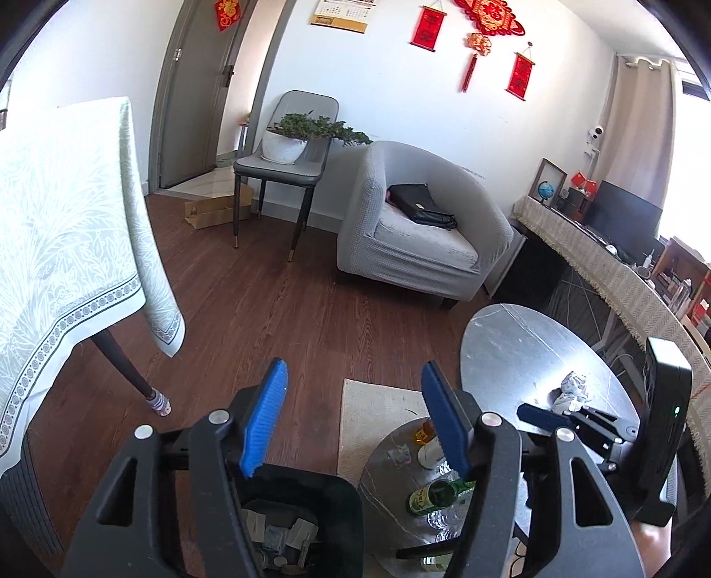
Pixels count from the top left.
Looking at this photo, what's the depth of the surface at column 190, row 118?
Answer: It's roughly 156.9 centimeters from the lens.
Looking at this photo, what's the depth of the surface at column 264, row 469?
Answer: It's roughly 34.8 centimeters from the lens.
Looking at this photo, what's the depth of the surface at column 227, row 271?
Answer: It's roughly 111.7 centimeters from the lens.
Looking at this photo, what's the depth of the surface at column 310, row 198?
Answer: It's roughly 116.4 centimeters from the lens.
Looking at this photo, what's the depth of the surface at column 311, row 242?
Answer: It's roughly 152.8 centimeters from the lens.
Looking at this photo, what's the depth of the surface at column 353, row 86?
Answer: It's roughly 119.3 centimeters from the lens.
